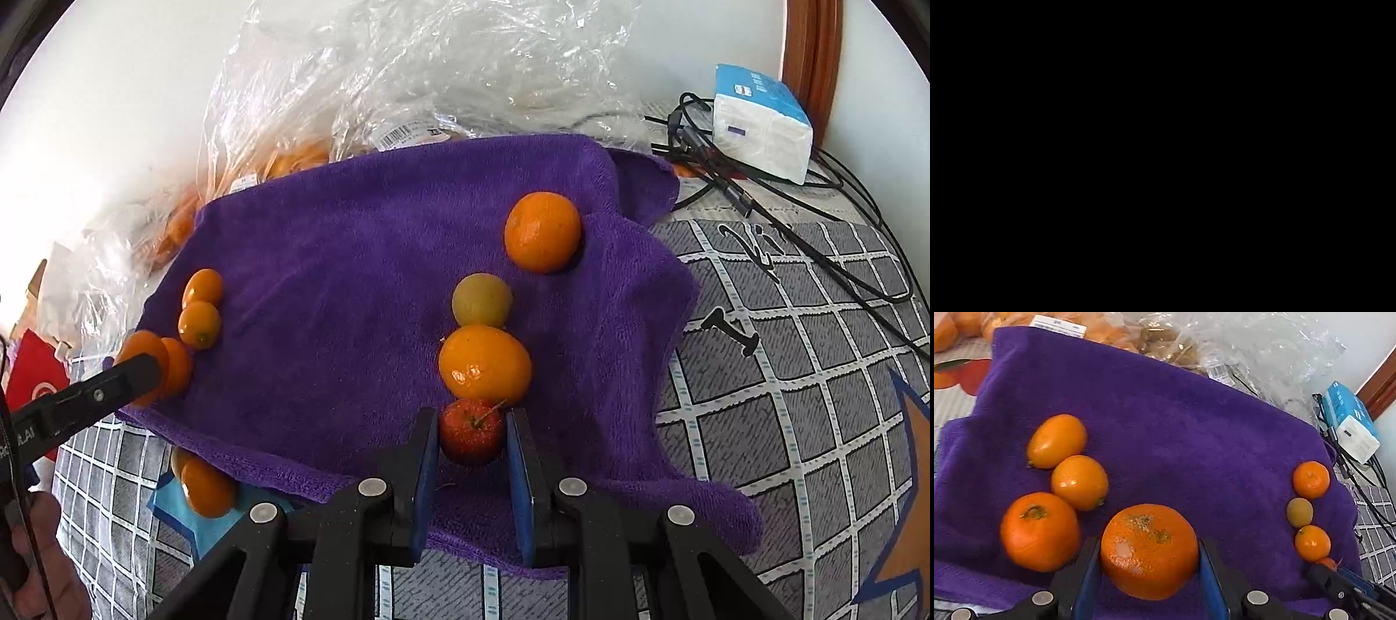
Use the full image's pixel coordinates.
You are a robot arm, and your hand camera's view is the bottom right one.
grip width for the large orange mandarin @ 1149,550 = 3.7 centimetres
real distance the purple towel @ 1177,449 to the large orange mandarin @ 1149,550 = 14.2 centimetres
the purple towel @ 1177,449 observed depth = 22.9 centimetres
